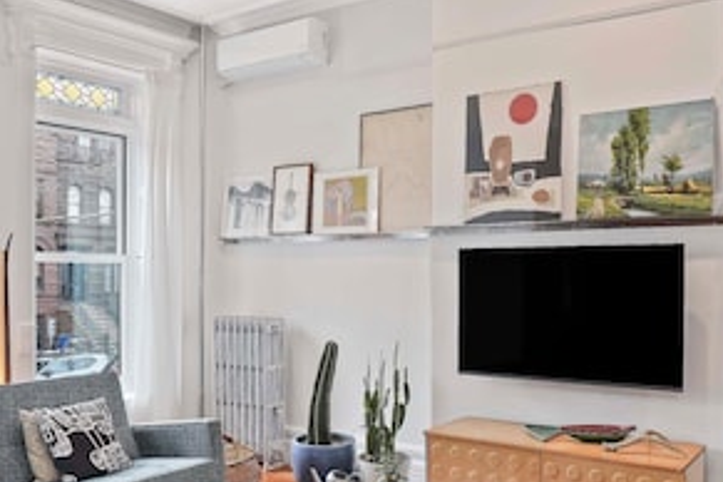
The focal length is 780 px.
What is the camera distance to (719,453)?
3364 mm

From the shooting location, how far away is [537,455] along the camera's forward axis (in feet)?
11.3

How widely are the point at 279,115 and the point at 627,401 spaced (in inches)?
117

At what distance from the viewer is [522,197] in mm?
3897

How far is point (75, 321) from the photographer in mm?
5023

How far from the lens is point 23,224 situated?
15.1ft

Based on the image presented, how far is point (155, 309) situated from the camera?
525 cm

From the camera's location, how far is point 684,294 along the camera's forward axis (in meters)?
3.46

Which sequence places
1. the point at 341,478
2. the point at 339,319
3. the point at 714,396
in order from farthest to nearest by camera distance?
1. the point at 339,319
2. the point at 341,478
3. the point at 714,396

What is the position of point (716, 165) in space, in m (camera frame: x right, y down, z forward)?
(1.54, -0.32, 3.38)

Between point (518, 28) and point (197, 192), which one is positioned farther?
point (197, 192)

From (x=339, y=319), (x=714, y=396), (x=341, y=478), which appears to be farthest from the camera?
(x=339, y=319)

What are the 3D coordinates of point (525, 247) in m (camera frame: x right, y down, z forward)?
(0.81, 0.04, 3.86)

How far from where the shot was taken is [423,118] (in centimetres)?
464

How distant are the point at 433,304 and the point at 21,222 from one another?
2450 mm

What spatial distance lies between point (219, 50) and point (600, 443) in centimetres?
362

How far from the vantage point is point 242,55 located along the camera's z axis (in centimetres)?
531

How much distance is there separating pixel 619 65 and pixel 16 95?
3.33 metres

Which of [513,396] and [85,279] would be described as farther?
[85,279]

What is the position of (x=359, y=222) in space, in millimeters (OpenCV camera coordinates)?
(-14, -107, 4829)

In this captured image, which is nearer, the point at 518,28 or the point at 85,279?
the point at 518,28

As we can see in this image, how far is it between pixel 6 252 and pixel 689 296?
343 centimetres

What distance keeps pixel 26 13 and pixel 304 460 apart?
10.0 feet
